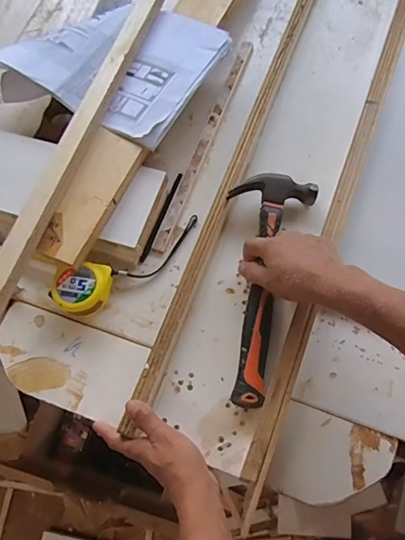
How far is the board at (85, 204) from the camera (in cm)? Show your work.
Edges: (124, 138), (58, 264)
Actual span across the line of sight ≈ 17.3 cm
Apparent span = √((124 − 58)² + (264 − 138)²) = 142 px
Focal length ≈ 430 px
Distance = focal length × actual span / apparent span = 430 × 17.3 / 142 = 52.4 cm
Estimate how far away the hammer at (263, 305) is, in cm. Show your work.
Edges: (291, 177), (232, 403)
Actual span across the line of sight ≈ 27.0 cm
Apparent span = √((291 − 232)² + (403 − 177)²) = 234 px
Distance = focal length × actual span / apparent span = 430 × 27.0 / 234 = 49.6 cm
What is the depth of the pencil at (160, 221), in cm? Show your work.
Edges: (179, 173), (140, 263)
Actual span across the line of sight ≈ 13.0 cm
Apparent span = √((179 − 140)² + (263 − 173)²) = 98 px
Distance = focal length × actual span / apparent span = 430 × 13.0 / 98 = 57.0 cm
